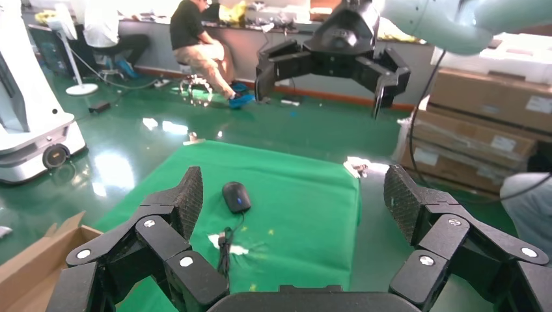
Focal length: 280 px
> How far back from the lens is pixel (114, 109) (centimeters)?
293.8 cm
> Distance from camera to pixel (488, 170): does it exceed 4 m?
no
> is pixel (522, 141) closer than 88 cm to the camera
no
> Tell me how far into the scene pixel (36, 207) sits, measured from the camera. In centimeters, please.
173.3 cm
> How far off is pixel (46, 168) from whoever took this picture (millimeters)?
2005 mm
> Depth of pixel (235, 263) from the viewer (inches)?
22.7 in
